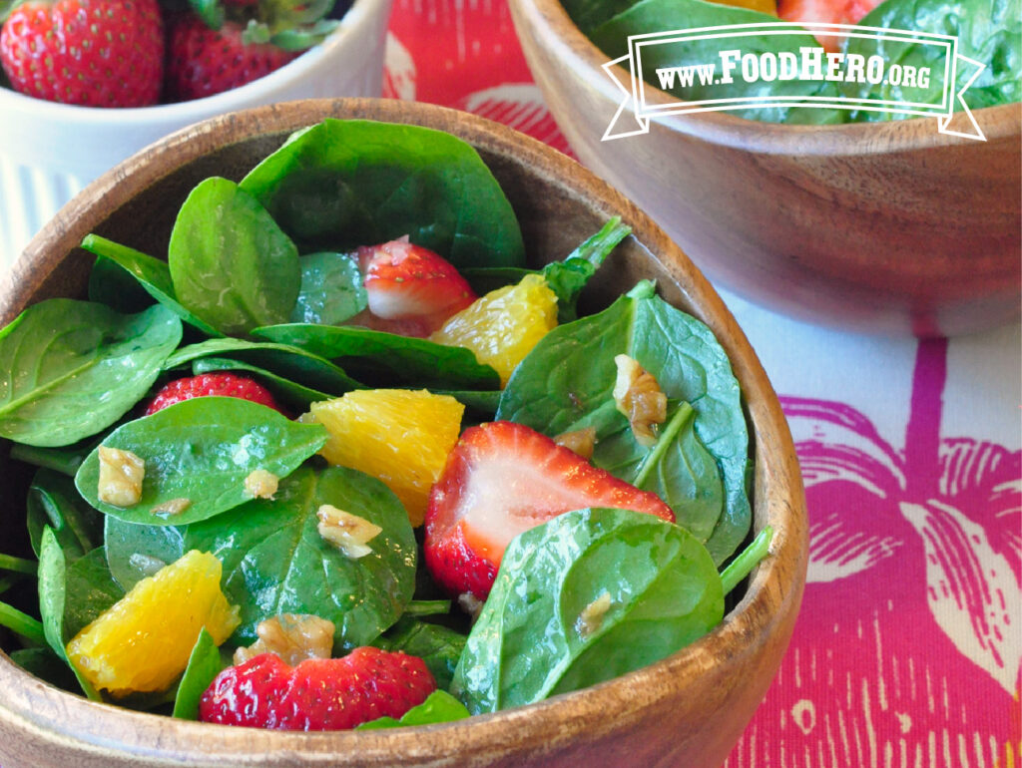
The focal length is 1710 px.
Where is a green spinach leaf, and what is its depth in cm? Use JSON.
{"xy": [293, 556], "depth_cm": 28.8}
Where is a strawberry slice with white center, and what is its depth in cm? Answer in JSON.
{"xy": [511, 500], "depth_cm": 29.9}
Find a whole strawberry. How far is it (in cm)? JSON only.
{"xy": [316, 691], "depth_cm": 26.3}
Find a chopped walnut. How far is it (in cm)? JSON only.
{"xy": [290, 638], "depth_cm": 27.7}
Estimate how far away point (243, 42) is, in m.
0.404
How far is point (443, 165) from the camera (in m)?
0.332
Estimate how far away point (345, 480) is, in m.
0.299
